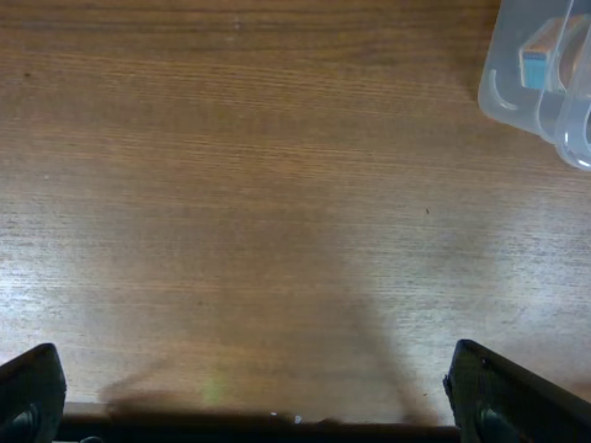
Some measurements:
[request] Is the container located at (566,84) to your left, gripper-wise?
[reply] no
[request] How far must you still advance to be level with the container?
[reply] 4.1in
[request] In the robot's wrist image, does the tool tip move up or down to aim at the container?
[reply] up
